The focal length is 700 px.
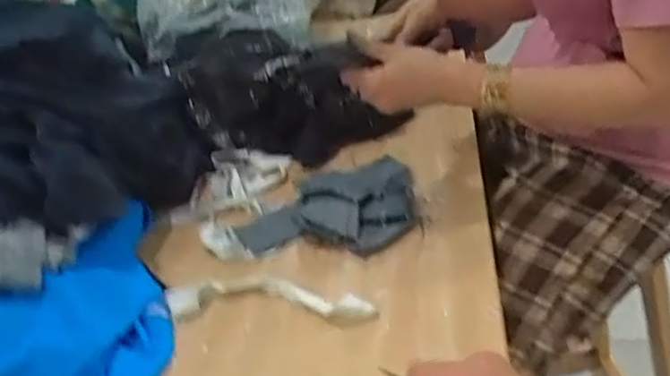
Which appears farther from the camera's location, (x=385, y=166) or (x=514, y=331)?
(x=385, y=166)

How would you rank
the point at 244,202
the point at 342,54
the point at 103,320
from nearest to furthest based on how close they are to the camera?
the point at 103,320 < the point at 342,54 < the point at 244,202

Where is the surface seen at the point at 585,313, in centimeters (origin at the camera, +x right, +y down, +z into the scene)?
(26.1, 13.1, 73.4)

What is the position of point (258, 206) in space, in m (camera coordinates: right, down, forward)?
(-0.093, 0.022, 0.858)

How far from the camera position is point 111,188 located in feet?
2.707

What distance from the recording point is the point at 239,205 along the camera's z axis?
87.4 cm

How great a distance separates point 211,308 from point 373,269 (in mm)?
172

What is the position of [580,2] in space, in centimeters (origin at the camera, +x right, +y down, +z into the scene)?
(25.1, -19.0, 71.7)

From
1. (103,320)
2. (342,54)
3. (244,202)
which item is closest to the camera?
(103,320)

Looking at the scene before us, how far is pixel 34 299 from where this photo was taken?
67.4 centimetres

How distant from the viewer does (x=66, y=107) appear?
802 millimetres

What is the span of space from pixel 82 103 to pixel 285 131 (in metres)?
0.298

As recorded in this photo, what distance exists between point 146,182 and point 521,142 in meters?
0.469

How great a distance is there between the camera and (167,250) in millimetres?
791

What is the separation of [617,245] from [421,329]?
0.235 metres

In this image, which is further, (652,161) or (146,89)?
(146,89)

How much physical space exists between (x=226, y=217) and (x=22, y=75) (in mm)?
283

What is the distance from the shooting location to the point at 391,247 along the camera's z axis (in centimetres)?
76.6

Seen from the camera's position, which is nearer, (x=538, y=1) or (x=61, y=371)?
(x=61, y=371)

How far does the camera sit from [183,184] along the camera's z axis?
0.912m

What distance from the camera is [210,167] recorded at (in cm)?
95.3

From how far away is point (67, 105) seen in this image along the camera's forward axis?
2.635ft

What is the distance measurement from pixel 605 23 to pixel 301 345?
46.5 cm
